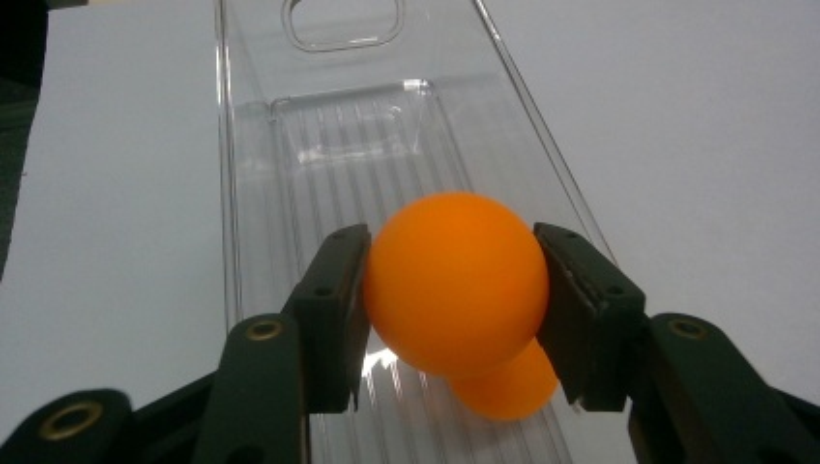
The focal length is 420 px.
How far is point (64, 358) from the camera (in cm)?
17.0
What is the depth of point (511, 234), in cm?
7.6
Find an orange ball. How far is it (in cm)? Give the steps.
Position in the image: (457, 281)
Edges: (456, 194), (456, 376)
Span in the image = 376 − 194 = 182 px
Real span ≈ 3.4 cm
Distance = focal length × real span ÷ span in the image = 420 × 3.4 ÷ 182 = 7.8 cm
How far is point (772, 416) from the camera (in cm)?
4.5
